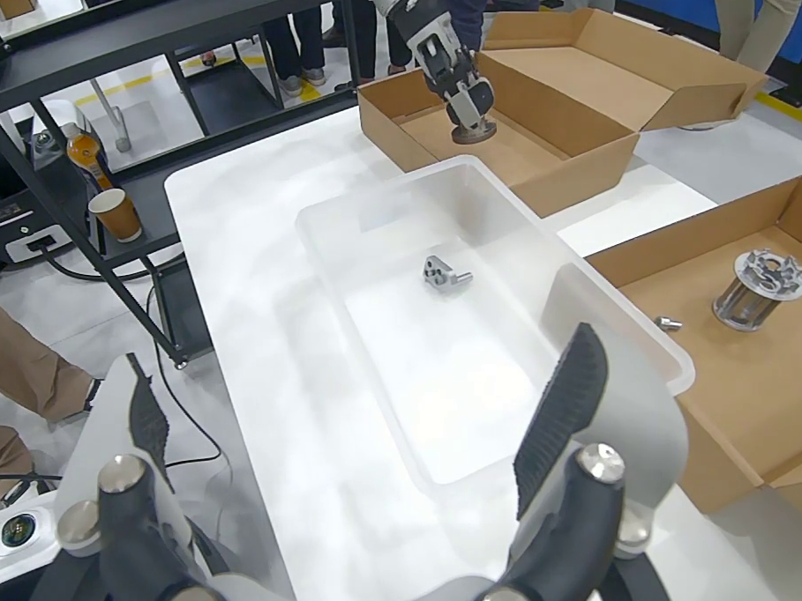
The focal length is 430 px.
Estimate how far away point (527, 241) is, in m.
0.395
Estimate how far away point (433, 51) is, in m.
0.469
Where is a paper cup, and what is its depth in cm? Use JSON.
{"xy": [116, 214], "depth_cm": 87.3}
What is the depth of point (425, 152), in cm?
52.9
